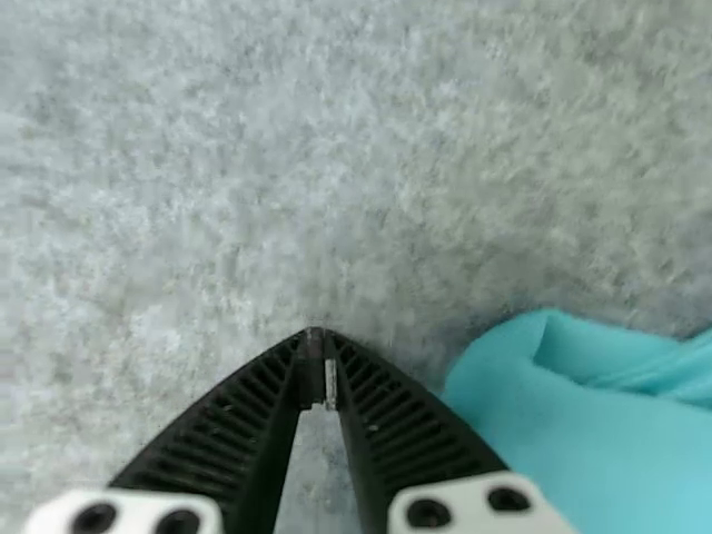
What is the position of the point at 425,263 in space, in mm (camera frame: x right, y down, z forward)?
(19, 0, 116)

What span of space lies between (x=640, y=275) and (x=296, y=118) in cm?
8.7

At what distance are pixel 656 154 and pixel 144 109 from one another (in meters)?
0.108

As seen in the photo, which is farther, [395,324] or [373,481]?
[395,324]

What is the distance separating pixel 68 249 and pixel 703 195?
0.461 ft

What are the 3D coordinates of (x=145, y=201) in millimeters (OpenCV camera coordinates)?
(-42, -13, 108)

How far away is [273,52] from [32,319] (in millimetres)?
80

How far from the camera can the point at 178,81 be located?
10.0 cm

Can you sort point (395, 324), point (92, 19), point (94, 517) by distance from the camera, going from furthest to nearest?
1. point (395, 324)
2. point (92, 19)
3. point (94, 517)

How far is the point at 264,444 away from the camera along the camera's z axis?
0.290ft

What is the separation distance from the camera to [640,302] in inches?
4.78

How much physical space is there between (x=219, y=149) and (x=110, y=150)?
0.86 inches

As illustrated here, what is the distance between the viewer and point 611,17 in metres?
0.101

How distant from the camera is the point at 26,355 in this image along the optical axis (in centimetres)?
11.8

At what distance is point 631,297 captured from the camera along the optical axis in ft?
0.397

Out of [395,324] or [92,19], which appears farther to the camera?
[395,324]

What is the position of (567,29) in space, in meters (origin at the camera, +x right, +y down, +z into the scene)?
(0.045, -0.046, 0.101)

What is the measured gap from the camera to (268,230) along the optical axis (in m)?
0.111

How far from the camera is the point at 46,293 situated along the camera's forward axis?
113mm

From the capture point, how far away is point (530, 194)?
0.112 meters

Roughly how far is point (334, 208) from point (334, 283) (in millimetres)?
17

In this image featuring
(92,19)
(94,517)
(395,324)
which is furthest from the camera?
(395,324)
